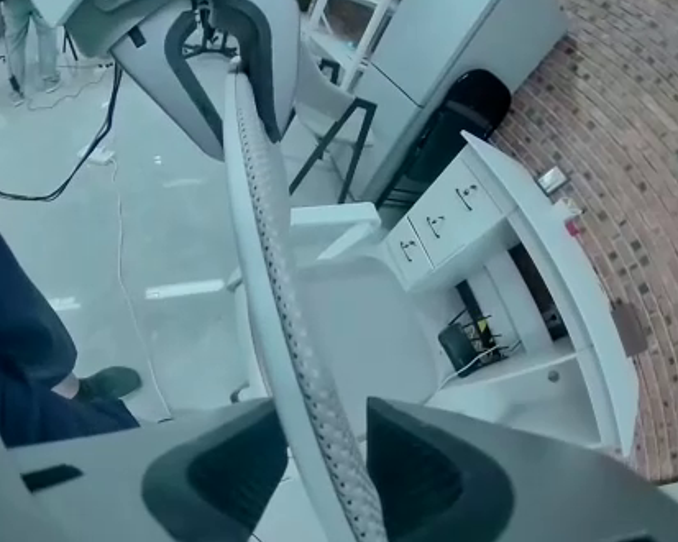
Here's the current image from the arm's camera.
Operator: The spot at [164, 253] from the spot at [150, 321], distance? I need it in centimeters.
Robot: Roughly 27.8 centimeters.
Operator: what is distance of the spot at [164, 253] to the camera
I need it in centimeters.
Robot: Roughly 84.5 centimeters.
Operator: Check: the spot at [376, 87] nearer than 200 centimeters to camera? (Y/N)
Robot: Y.
